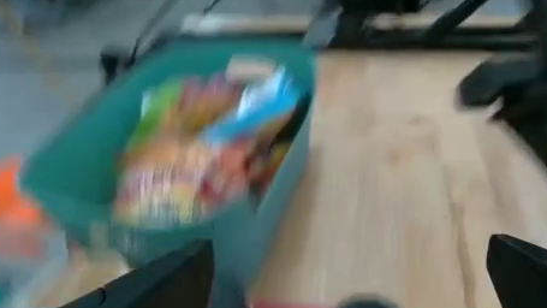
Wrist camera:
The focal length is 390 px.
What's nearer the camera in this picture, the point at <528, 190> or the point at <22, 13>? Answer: the point at <528, 190>
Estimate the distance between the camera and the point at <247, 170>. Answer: 12.8 inches
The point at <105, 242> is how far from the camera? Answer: 11.3 inches
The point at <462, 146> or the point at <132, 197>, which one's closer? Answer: the point at <132, 197>
